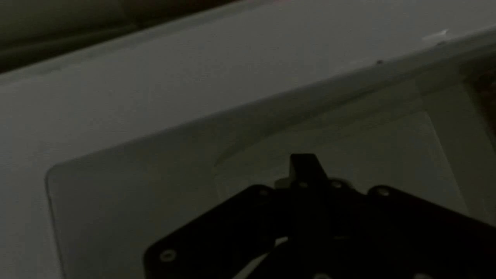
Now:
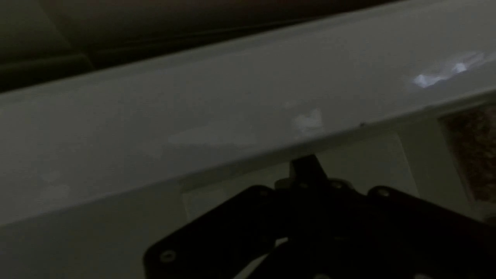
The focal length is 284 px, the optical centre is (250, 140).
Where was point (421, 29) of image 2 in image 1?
out of view
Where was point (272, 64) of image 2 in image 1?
[296, 16]
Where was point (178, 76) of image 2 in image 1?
[216, 31]
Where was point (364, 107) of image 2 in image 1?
[381, 48]
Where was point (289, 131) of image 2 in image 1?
[314, 72]
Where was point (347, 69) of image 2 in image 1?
[364, 15]
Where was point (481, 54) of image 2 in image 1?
out of view
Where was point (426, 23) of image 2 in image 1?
out of view
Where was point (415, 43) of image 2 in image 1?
out of view
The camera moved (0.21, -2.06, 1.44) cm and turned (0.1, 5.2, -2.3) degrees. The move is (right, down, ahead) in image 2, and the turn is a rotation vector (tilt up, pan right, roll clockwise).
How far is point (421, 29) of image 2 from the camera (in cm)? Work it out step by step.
In image 1: out of view, so can't triangulate
Depth by eye ≈ 9.7 cm
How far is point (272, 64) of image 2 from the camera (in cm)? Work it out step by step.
In image 1: (296, 16)
Lens distortion: small
With the camera's turn undone = (296, 16) rotated by (-0.1, -5.2, 2.3) degrees = (275, 19)
Disparity in y = 19 - 64 = -45 px
Pixels from centre = 19 - 140 = -121 px
Depth = (focal length × move down - pixels from centre × move ahead) / disparity = (284 × (-2.06) - (-121) × 1.44) / (-45) = (-585.04 - (-174.24)) / (-45) = -410.8 / (-45) = 9.1 cm
